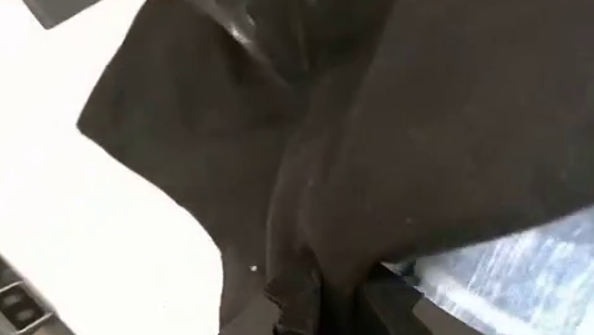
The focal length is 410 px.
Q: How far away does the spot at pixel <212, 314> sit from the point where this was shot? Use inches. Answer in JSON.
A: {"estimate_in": 14.6}
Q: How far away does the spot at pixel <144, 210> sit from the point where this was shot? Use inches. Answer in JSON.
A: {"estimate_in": 14.3}
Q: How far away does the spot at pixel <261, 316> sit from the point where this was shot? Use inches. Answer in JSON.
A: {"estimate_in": 2.5}
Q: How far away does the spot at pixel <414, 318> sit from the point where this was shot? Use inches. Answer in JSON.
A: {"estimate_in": 2.6}
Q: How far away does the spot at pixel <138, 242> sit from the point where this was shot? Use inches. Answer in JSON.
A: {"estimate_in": 14.5}
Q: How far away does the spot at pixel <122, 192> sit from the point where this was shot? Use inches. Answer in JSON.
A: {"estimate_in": 14.3}
